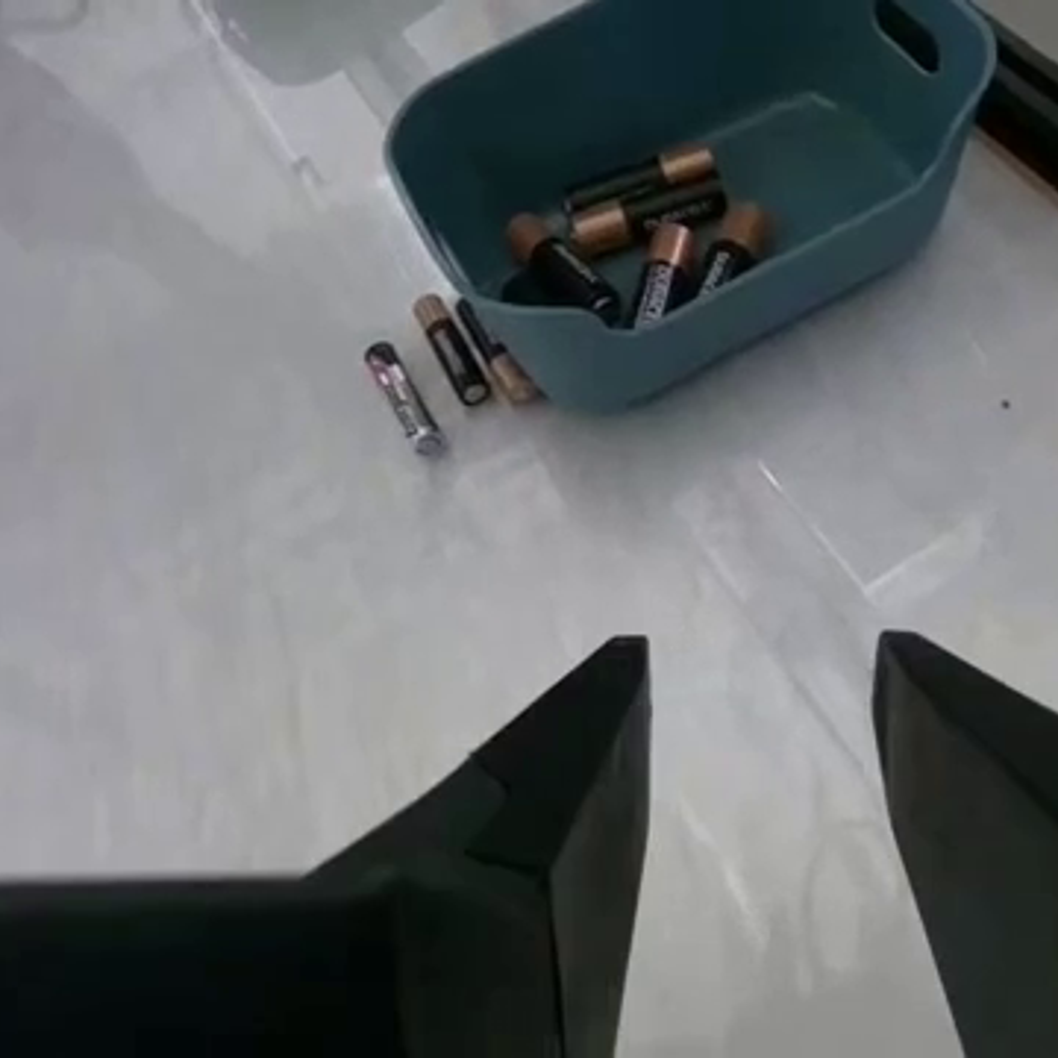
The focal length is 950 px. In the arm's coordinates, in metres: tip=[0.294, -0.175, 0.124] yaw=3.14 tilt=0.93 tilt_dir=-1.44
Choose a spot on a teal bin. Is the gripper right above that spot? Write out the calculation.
Teal bin: at (824, 86)
Where the gripper would land: (818, 903)
Error right in the image ≈ 0.024 m
Error up in the image ≈ 0.249 m
Image right, in the arm's axes = (cos(yaw), sin(yaw)) = (cos(3.14), sin(3.14)) = (-1.000, 0.002)
Image up, in the arm's axes = (-sin(yaw), cos(yaw)) = (-0.002, -1.000)
Move = error right · image right + error up · image up = 0.024 · (-1.000, 0.002) + 0.249 · (-0.002, -1.000) = (-0.024, -0.249) m
Goal = tip + move = (0.294, -0.175) + (-0.024, -0.249) = (0.270, -0.424) m
Distance to move = √((-0.024)² + (-0.249)²) = 0.250 m
Lined up (within 0.02 m)? 0.250 ≥ 0.02, so no
